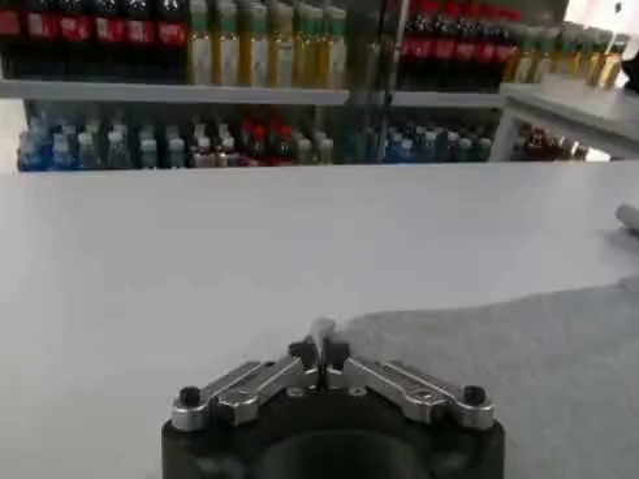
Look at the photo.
| the shirt at column 552, row 352 camera depth (centimetres) | 25 |
| the point at column 305, row 260 camera depth (centimetres) | 30 |
| the point at column 479, row 52 camera depth (centimetres) | 130 |
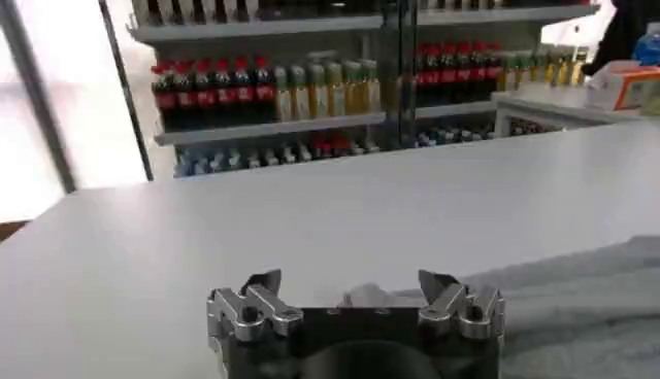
| the grey shirt at column 578, row 303 camera depth (centimetres) | 24 |
| the point at column 389, row 39 camera depth (centimetres) | 126 |
| the point at column 325, row 276 camera depth (centimetres) | 31 |
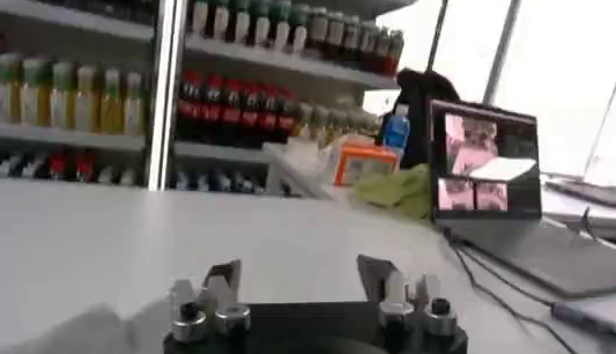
| the shirt at column 395, row 190 camera depth (centimetres) | 77 |
| the point at column 611, row 250 camera depth (centimetres) | 74 |
| the point at column 350, row 111 camera depth (centimetres) | 160 |
